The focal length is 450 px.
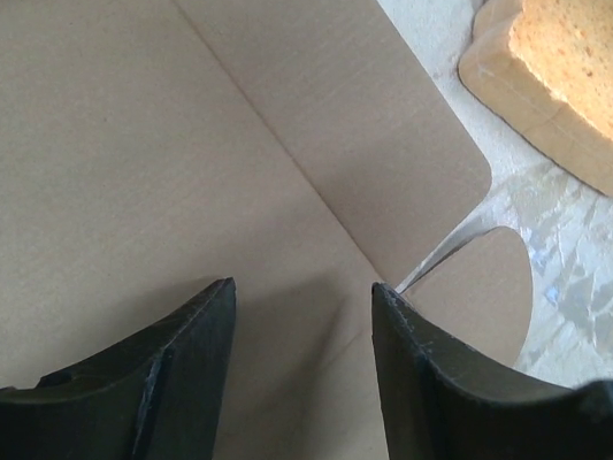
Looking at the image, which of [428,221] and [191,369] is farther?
[428,221]

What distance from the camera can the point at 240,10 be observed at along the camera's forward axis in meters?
0.168

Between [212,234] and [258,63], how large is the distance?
0.066 metres

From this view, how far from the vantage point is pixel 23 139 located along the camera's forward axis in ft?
0.450

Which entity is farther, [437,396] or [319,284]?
[319,284]

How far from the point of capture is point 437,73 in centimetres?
19.7

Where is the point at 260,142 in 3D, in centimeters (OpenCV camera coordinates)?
(-1.7, -3.2, 16.3)

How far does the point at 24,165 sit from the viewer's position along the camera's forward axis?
0.448 ft

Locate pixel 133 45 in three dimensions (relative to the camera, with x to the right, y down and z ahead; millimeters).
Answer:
(-58, -62, 152)

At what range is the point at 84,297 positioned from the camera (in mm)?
137

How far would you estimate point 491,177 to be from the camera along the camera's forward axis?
0.641 feet

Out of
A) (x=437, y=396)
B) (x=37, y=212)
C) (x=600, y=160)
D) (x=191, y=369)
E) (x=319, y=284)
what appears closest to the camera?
(x=437, y=396)

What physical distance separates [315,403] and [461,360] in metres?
0.086

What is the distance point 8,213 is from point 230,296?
69 millimetres

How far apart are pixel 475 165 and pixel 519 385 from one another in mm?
143

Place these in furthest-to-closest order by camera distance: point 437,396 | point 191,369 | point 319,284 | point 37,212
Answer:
point 319,284, point 37,212, point 191,369, point 437,396

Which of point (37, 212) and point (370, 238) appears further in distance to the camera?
point (370, 238)

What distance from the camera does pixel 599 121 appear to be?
0.589 feet

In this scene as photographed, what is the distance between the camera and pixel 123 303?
0.141 meters

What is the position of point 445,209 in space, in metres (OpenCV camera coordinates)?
(0.058, -0.008, 0.185)

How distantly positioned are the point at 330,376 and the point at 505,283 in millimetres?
88

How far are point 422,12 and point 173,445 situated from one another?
0.196 metres

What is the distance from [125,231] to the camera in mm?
143
